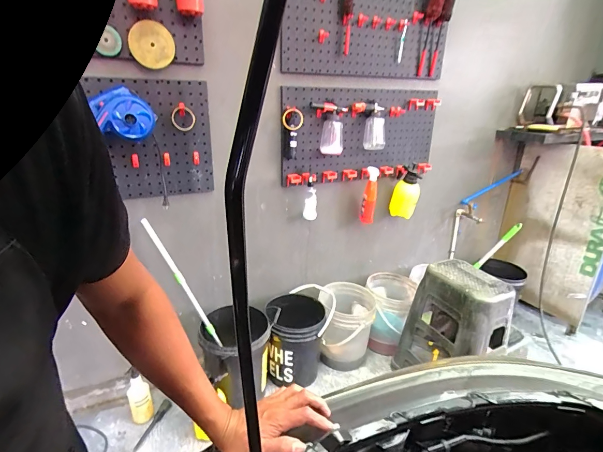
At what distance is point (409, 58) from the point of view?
1.756 meters

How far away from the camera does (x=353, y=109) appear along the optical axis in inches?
64.18

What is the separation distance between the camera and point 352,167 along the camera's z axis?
180.9 cm

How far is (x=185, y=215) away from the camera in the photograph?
66.06 inches

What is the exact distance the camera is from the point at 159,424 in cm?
151.1

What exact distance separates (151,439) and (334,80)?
70.47 inches

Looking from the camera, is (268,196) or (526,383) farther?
(268,196)

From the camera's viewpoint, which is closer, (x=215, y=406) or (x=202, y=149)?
(x=215, y=406)

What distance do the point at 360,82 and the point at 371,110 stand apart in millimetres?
146

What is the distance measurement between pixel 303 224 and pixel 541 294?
184.5 centimetres

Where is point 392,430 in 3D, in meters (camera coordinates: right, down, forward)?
(0.129, 0.290, 0.481)

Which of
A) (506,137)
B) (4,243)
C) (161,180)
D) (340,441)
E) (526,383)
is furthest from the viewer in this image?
(506,137)

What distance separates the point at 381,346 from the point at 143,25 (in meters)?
1.984

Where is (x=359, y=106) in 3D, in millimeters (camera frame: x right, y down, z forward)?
(280, -575, 1624)

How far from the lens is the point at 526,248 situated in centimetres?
235.2

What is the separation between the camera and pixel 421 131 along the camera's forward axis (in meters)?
1.887

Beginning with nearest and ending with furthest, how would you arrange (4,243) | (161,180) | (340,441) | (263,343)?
(4,243) → (340,441) → (161,180) → (263,343)

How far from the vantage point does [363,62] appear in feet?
5.326

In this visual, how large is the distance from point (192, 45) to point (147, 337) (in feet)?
3.836

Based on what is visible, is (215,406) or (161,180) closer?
(215,406)

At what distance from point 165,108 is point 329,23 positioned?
781 millimetres

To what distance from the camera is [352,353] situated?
1.913 metres

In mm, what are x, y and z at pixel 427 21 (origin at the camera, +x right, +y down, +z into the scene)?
(592, -960, 1593)
